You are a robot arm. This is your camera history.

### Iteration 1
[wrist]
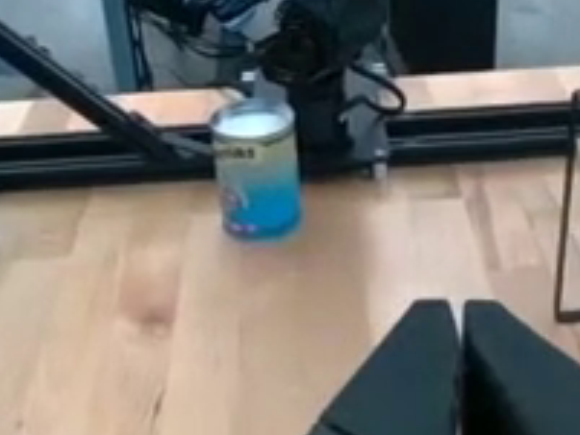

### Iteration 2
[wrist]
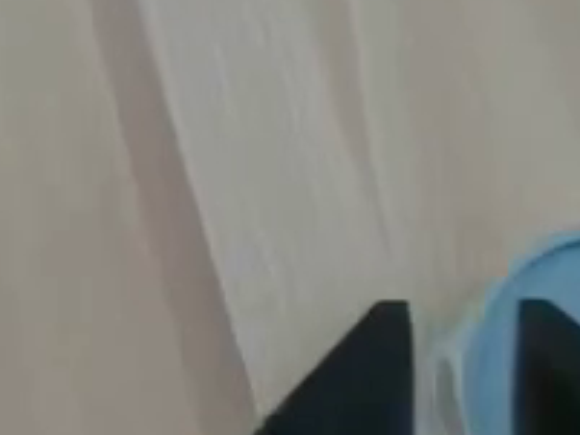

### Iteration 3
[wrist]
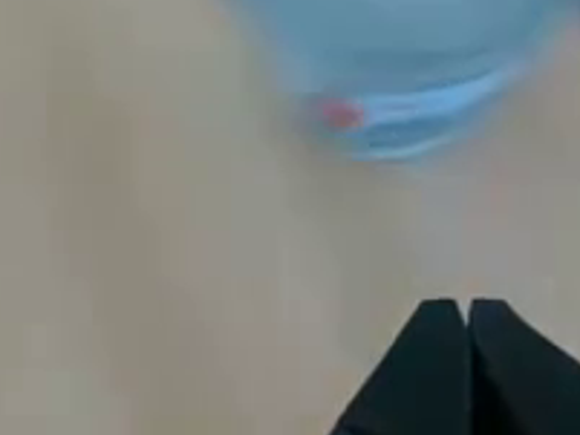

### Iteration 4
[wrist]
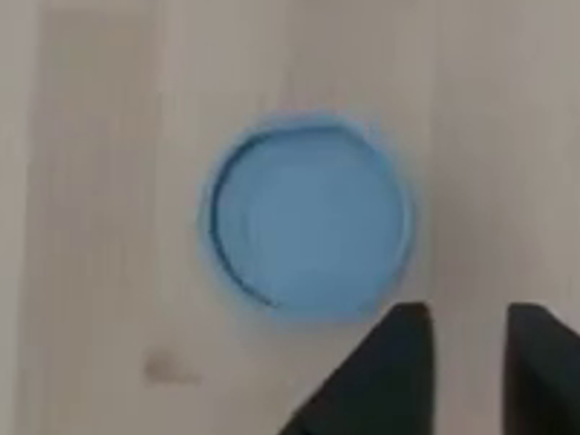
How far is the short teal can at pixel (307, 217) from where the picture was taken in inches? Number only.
11.6
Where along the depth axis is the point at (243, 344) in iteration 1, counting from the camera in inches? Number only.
26.3
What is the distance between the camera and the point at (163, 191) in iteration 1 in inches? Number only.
33.6
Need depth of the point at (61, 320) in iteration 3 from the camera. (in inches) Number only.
8.7
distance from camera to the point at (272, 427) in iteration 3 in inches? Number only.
8.5
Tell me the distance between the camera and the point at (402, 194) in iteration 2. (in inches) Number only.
10.7
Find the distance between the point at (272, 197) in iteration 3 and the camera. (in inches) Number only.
8.7
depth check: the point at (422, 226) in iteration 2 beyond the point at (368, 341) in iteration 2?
Yes.
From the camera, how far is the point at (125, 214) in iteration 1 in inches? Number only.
32.5
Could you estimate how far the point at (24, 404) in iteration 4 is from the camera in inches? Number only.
13.2
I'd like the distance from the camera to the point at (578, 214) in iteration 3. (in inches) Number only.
8.4
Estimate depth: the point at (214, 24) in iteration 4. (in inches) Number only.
13.0
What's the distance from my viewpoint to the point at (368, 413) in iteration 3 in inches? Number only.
3.0
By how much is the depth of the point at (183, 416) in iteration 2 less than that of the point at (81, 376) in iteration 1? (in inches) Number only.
9.7
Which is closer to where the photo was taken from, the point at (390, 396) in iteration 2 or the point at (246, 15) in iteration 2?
point at (390, 396) in iteration 2
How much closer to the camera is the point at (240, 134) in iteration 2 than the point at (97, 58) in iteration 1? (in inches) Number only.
106.4
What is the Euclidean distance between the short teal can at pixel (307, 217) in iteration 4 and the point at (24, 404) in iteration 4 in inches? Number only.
4.9
